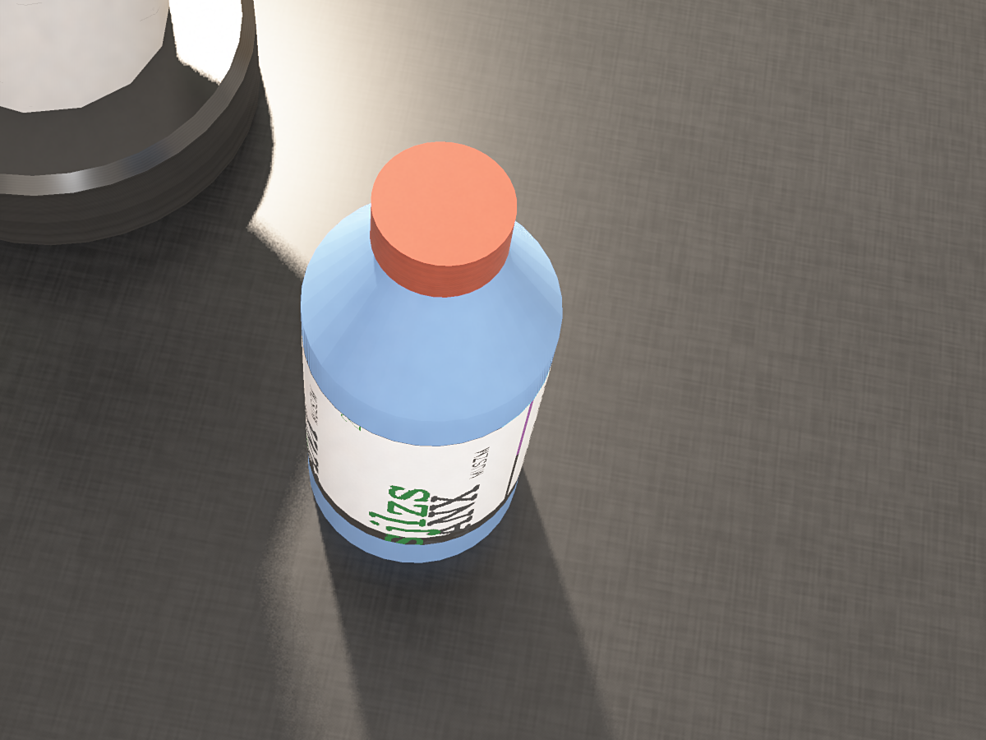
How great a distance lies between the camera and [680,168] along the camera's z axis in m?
0.479

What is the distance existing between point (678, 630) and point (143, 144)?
0.205 meters

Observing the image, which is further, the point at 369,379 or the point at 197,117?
the point at 197,117

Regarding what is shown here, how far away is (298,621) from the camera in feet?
1.315

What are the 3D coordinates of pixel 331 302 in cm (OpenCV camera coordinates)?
(-3.6, -1.5, 32.5)

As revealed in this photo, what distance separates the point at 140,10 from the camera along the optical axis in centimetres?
41.5

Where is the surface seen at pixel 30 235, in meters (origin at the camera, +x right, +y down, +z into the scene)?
(-0.137, -0.040, 0.436)

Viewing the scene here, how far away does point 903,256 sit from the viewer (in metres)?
0.472

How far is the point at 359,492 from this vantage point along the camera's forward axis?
0.374 m

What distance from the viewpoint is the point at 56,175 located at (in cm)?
41.6

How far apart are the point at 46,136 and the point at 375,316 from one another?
6.17 inches

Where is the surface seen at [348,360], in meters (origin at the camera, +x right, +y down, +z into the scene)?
(-0.032, -0.002, 0.324)

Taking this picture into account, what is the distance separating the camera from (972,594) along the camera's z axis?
42.2 cm

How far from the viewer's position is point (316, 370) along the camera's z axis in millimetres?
336

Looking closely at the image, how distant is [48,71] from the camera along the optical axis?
40.9cm

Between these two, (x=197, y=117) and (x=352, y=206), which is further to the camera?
(x=352, y=206)

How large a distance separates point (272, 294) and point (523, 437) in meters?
0.115

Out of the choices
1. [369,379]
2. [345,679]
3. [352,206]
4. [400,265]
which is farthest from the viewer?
[352,206]

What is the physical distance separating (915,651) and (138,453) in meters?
0.226

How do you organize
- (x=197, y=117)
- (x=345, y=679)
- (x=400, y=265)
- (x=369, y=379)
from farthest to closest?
(x=197, y=117) > (x=345, y=679) > (x=369, y=379) > (x=400, y=265)

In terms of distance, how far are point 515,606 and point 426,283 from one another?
5.38 inches

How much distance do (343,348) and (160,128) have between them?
0.136 meters
